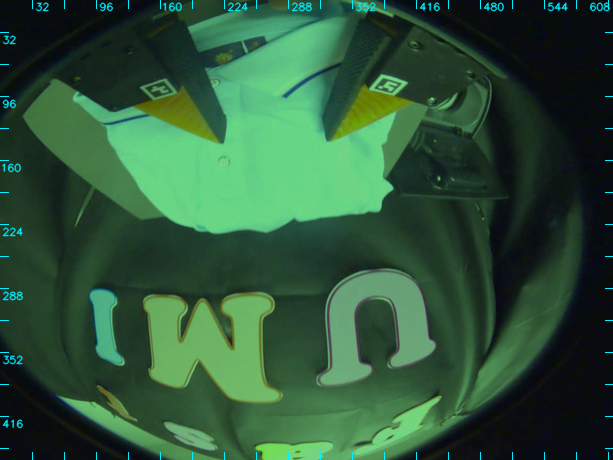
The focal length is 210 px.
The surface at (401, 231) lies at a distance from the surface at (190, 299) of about 21.5 inches.
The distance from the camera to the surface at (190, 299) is 15.1 inches.
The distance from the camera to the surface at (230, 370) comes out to 12.4 inches.
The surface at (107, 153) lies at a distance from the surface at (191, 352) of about 17.8 inches.
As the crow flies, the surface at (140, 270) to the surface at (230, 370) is 14.2 inches.
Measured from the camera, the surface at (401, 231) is 20.4 inches away.
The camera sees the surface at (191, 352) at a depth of 12.9 inches.
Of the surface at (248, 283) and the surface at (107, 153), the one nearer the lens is the surface at (107, 153).
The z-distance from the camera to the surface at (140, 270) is 15.9 inches.
